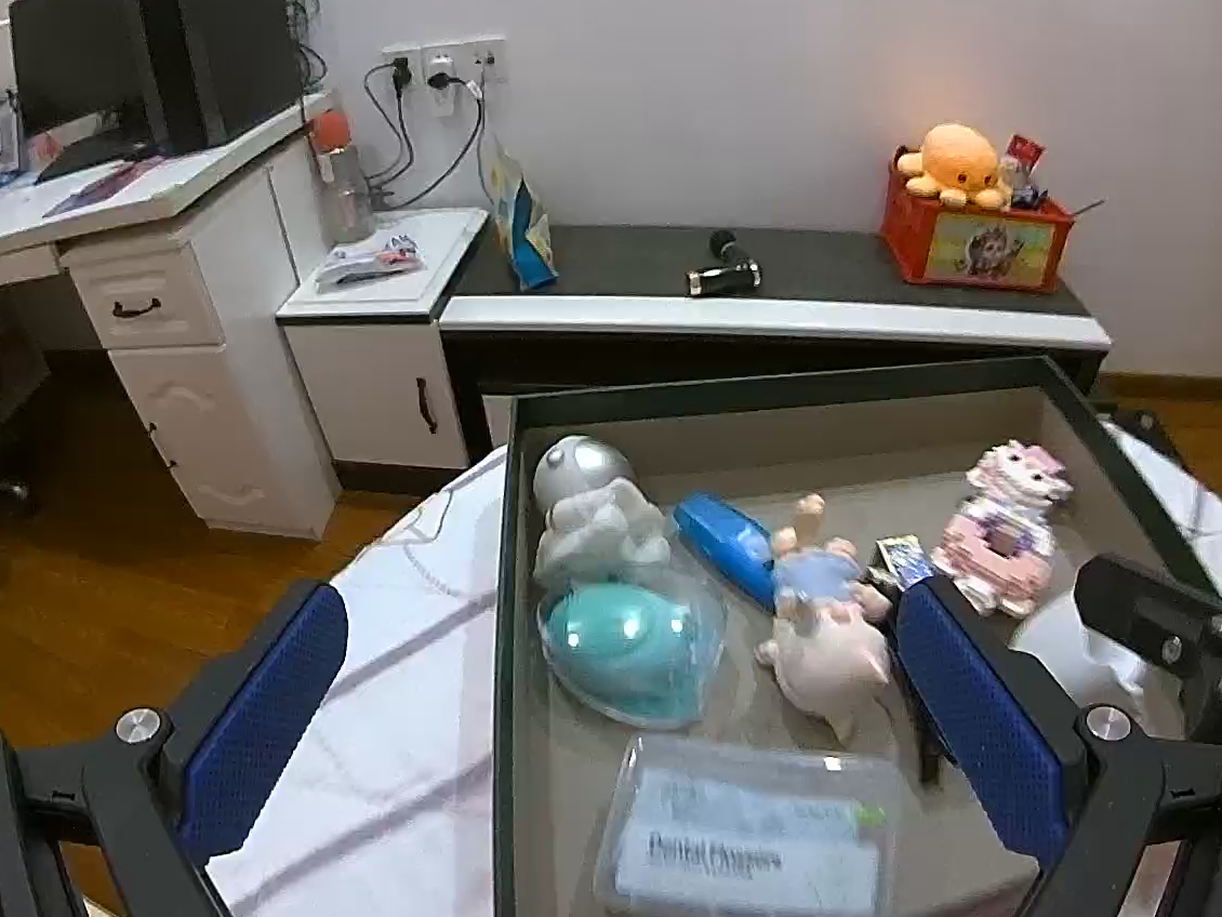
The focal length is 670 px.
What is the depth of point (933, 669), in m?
0.092
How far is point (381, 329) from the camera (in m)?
1.041
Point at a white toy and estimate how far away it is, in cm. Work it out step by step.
Pixel: (606, 529)
Edge pixels: (545, 511), (660, 511)
Apparent size = 660 - 545 = 115 px
Physical size ≈ 4.4 cm
Depth = focal length · physical size / apparent size = 670 · 4.4 / 115 = 25.6 cm
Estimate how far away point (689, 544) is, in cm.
28.6
